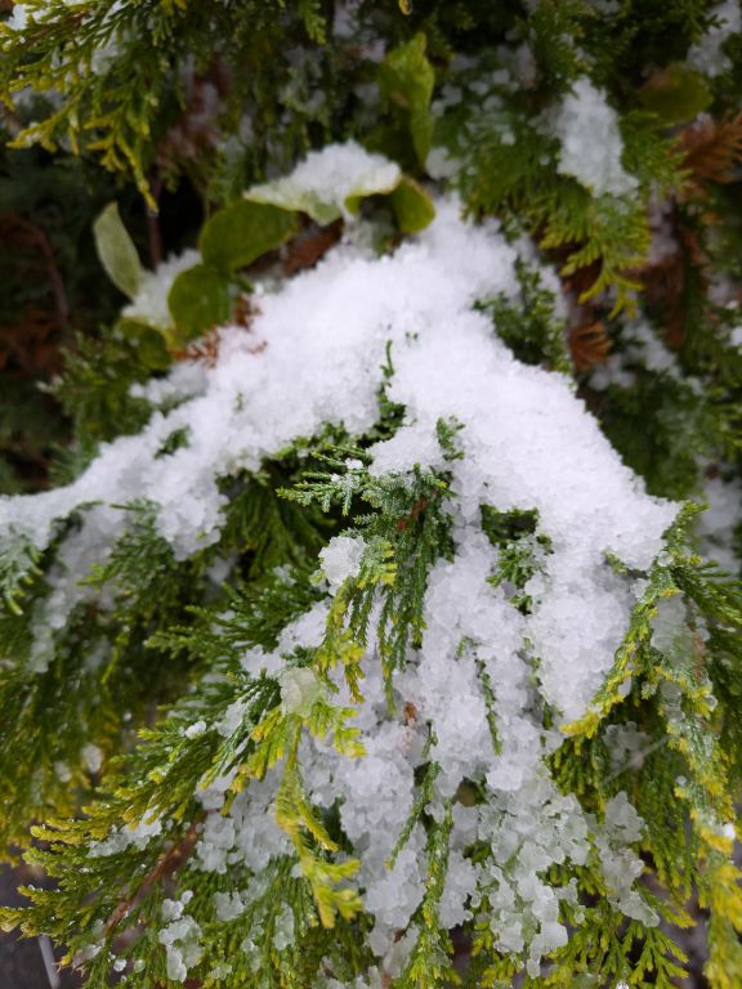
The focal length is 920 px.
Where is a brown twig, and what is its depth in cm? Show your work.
Location: (157, 873)
Edges: (103, 931), (205, 815)
Size in pixels = sqrt((205 - 103)^2 + (931 - 815)^2) = 154 px
Real size ≈ 4.3 cm
Distance from the camera = focal length * real size / size in pixels = 920 * 4.3 / 154 = 25.7 cm
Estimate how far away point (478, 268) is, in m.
0.303
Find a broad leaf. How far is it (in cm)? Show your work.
Location: (244, 233)
Edges: (201, 251), (294, 214)
Size in pixels = sqrt((294 - 201)^2 + (251 - 214)^2) = 100 px
Real size ≈ 3.3 cm
Distance from the camera = focal length * real size / size in pixels = 920 * 3.3 / 100 = 30.4 cm
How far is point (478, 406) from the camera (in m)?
0.256
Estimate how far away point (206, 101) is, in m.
0.327
